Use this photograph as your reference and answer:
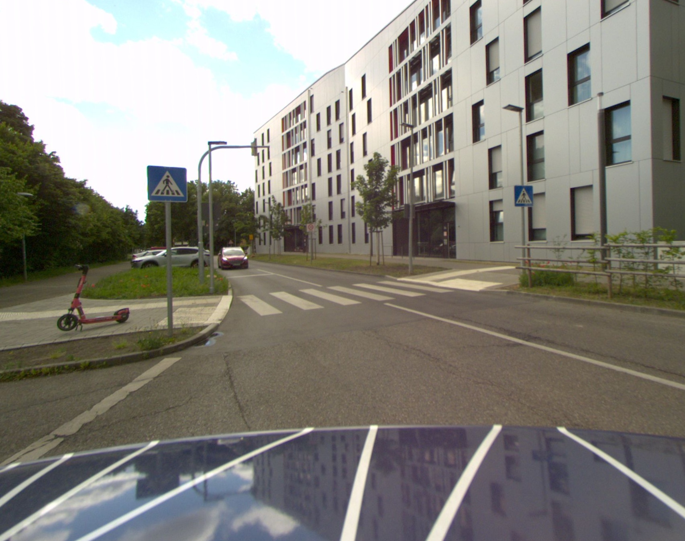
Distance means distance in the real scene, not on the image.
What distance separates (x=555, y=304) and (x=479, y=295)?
2392mm

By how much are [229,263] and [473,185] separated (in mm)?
17518

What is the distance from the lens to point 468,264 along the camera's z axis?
60.1ft

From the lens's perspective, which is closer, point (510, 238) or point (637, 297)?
point (637, 297)

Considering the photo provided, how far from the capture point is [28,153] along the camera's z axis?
2076 cm

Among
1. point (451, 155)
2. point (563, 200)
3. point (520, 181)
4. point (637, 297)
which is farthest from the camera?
point (451, 155)

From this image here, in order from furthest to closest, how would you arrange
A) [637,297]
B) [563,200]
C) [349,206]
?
[349,206], [563,200], [637,297]

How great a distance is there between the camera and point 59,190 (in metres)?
22.7

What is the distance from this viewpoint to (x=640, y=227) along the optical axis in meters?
11.7

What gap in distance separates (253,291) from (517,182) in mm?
13082

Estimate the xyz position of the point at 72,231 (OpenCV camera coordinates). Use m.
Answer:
(-15.83, -2.36, 23.09)

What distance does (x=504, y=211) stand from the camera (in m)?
17.7

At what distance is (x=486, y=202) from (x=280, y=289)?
39.5ft

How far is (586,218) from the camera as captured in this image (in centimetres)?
1389

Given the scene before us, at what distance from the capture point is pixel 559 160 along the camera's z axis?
47.6 ft

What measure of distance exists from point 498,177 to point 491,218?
2242 millimetres

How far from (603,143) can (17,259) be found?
30.9 meters

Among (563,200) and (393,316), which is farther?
(563,200)

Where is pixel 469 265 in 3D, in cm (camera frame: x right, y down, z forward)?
(636, -25, 1761)

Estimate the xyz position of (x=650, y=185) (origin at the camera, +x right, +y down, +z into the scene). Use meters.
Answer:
(10.45, -2.85, 11.31)

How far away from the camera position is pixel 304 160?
49.1 meters

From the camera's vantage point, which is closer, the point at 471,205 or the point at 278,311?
the point at 278,311

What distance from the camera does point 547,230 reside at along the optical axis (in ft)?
50.4
